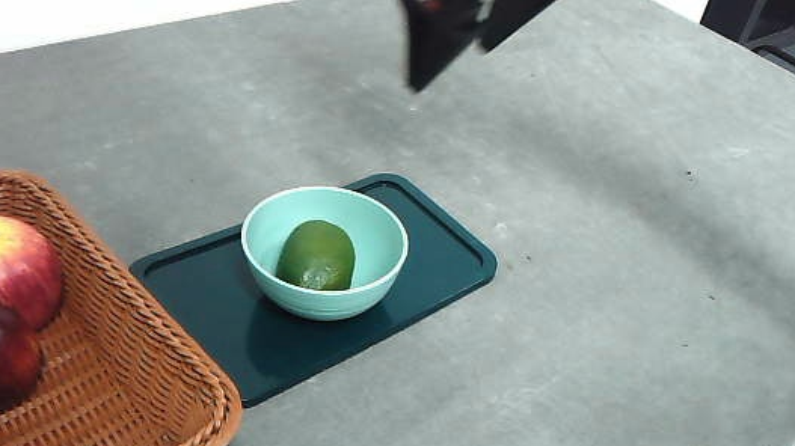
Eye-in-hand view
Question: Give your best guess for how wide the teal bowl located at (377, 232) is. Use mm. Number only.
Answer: 119

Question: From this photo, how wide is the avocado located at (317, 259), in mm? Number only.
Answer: 54

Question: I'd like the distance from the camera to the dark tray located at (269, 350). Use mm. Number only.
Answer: 493

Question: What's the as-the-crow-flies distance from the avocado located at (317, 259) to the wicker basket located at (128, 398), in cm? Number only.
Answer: 15.8

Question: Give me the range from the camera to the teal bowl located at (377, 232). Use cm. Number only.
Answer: 53.7

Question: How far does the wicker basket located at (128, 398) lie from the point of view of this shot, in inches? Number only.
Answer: 17.3

